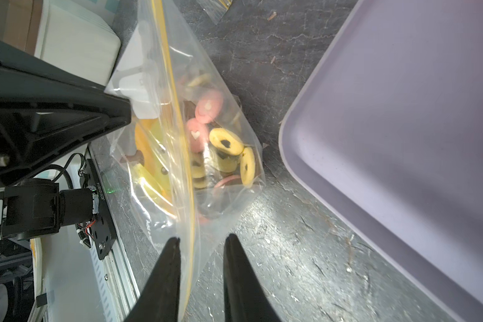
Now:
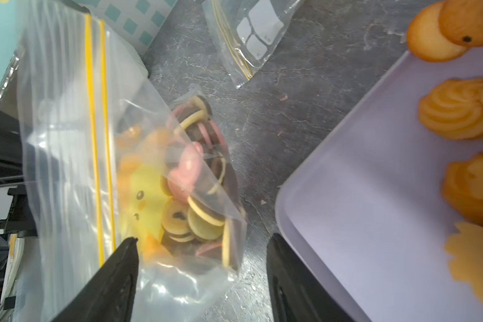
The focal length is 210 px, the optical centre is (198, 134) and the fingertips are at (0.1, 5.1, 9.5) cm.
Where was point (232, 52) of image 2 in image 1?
out of view
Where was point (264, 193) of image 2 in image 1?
[265, 134]
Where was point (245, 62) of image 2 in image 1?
out of view
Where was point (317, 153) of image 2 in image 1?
[324, 63]
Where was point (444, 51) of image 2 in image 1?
out of view
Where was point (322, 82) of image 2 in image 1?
out of view
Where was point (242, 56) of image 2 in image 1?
out of view
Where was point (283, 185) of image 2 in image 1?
[284, 119]
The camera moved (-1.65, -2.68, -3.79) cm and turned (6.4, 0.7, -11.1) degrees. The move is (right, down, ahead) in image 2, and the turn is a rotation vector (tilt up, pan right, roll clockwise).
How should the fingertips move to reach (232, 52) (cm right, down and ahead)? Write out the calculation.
In image 1: out of view, so can't triangulate
Depth by eye ≈ 30.4 cm
Right of the camera ≈ 4.9 cm
Down from the camera ≈ -11.0 cm
Offset = (right, down, depth) - fingertips = (4.9, -11.0, 30.4) - (0.1, 5.1, 9.5) = (4.8, -16.1, 20.9) cm
Between the fingers? no
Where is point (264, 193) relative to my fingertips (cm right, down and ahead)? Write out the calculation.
In image 1: (265, 134)
Lens distortion: small, but non-square pixels can throw off triangulation
Depth by eye ≈ 22.9 cm
Right of the camera ≈ 7.2 cm
Down from the camera ≈ 6.0 cm
Offset = (right, down, depth) - fingertips = (7.2, 6.0, 22.9) - (0.1, 5.1, 9.5) = (7.1, 0.9, 13.4) cm
Between the fingers? no
